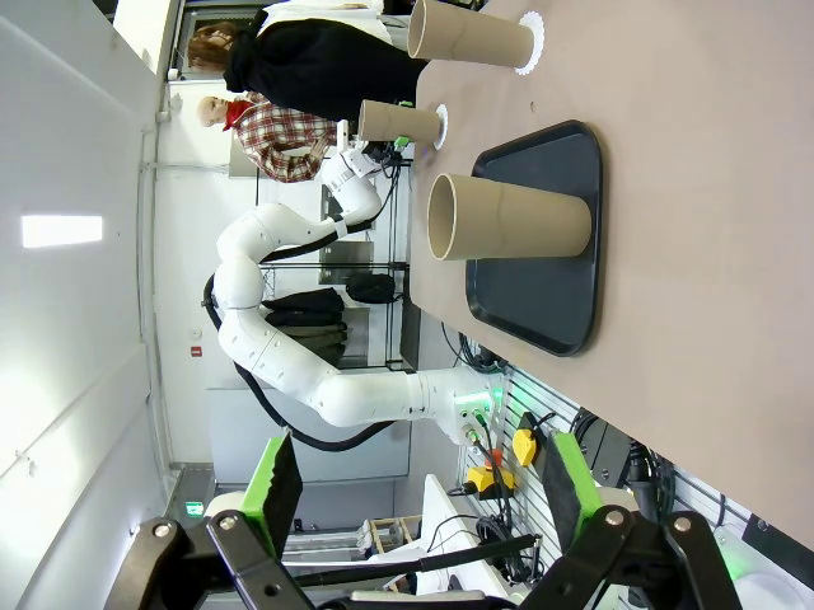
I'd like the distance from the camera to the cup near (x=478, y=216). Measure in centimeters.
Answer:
41 centimeters
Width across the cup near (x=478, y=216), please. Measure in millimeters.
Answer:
72 millimeters
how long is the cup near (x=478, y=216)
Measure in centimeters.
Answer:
17 centimeters
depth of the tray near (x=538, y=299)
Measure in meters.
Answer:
0.56 meters
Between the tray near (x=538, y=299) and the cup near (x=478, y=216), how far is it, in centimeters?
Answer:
20 centimeters
